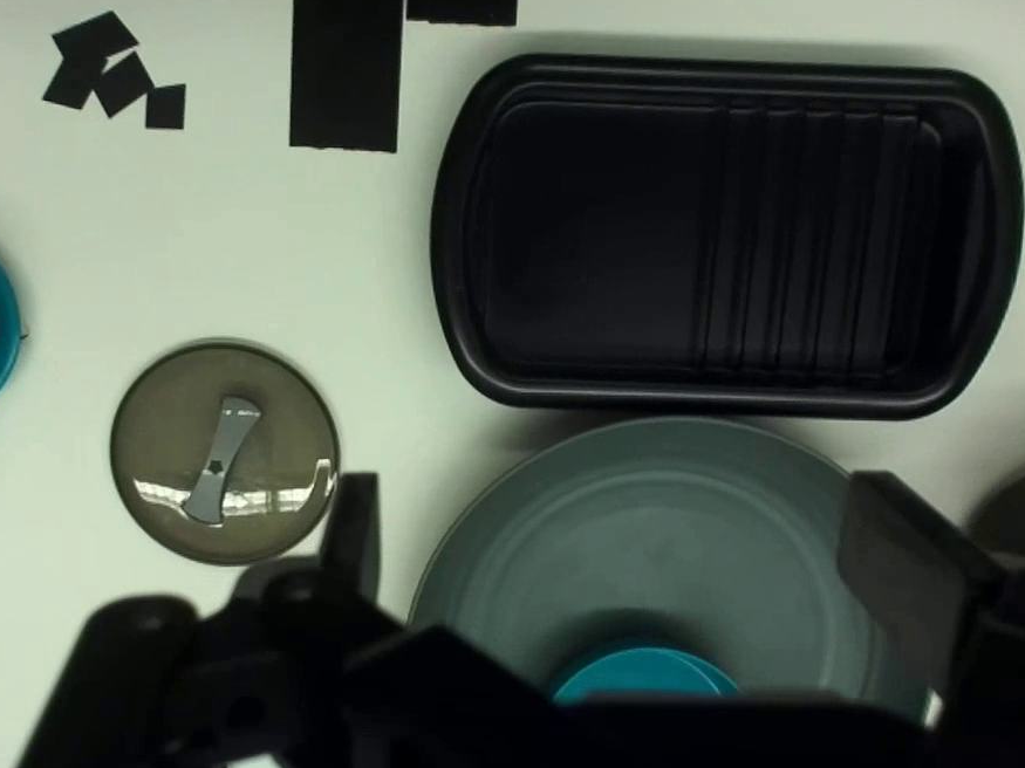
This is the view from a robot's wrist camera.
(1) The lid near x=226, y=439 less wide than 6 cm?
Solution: no
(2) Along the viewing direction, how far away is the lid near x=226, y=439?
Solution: 41.6 cm
